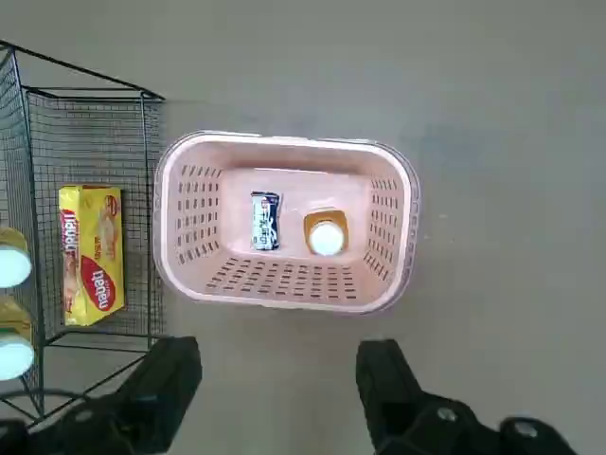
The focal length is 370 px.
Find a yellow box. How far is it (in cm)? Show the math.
Pixel: (90, 251)
Opposite edges: (89, 186), (95, 323)
Size in the image = sqrt((95 - 89)^2 + (323 - 186)^2) = 137 px
Physical size: about 20.3 cm
Distance = focal length * physical size / size in the image = 370 * 20.3 / 137 = 54.8 cm
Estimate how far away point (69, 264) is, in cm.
51.3
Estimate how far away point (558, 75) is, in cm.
54.0
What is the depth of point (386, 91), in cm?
55.5
